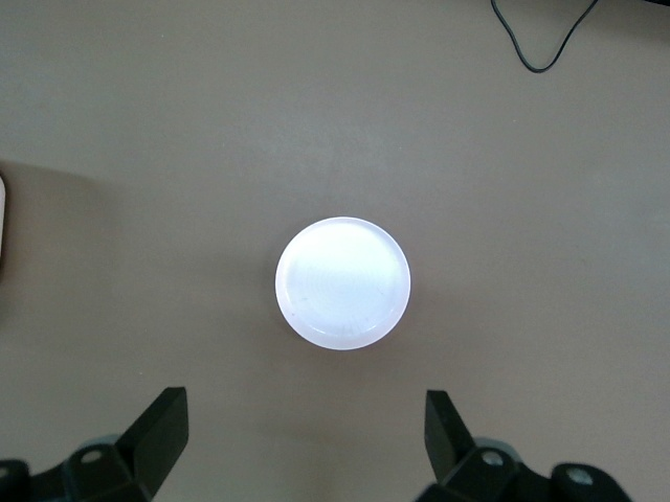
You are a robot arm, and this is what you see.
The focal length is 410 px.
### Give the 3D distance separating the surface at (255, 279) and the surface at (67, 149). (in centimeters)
That's roughly 31.7 cm.

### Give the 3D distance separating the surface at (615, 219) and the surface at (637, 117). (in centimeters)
That's roughly 14.2 cm.

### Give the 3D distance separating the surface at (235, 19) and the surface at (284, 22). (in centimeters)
That's roughly 6.6 cm.

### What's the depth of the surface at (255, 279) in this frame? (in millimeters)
Close to 578 mm.

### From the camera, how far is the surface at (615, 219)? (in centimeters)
Looks like 57.1 cm.

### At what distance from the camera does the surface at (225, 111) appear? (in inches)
21.8 in.

